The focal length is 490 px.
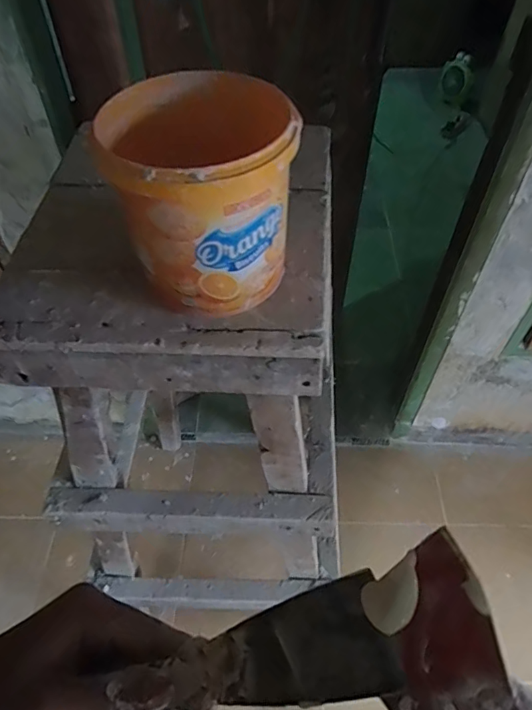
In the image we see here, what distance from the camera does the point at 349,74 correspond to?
1174 mm

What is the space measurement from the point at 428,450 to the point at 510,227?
32.80 inches

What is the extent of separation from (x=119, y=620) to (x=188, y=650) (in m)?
0.04

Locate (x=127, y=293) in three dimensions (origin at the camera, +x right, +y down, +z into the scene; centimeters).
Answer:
(-14.0, -6.3, 49.5)

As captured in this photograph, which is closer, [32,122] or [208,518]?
[208,518]

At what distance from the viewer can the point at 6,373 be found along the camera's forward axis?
1.622 ft

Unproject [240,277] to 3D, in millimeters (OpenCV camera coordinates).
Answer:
(-23, -70, 440)

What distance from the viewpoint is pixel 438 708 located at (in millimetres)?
204

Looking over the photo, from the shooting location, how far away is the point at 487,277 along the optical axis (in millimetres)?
1051

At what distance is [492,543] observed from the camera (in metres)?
1.42

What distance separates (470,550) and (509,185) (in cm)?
102.1

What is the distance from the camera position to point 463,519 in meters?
1.45

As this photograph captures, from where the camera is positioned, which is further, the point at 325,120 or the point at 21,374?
the point at 325,120

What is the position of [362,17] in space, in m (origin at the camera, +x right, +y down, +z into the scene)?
(0.215, -0.751, 1.081)

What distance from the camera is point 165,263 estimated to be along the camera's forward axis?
0.43m

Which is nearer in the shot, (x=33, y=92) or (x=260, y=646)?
(x=260, y=646)

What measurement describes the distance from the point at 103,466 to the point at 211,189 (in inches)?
18.39

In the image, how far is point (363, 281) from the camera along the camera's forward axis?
1.86m

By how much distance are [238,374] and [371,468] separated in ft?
3.83

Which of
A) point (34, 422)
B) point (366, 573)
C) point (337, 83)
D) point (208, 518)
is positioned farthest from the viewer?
point (34, 422)

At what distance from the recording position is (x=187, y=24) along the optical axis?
90.4cm

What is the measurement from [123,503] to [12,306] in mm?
345

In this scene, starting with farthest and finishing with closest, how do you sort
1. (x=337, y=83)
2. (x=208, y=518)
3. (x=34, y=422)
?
(x=34, y=422)
(x=337, y=83)
(x=208, y=518)
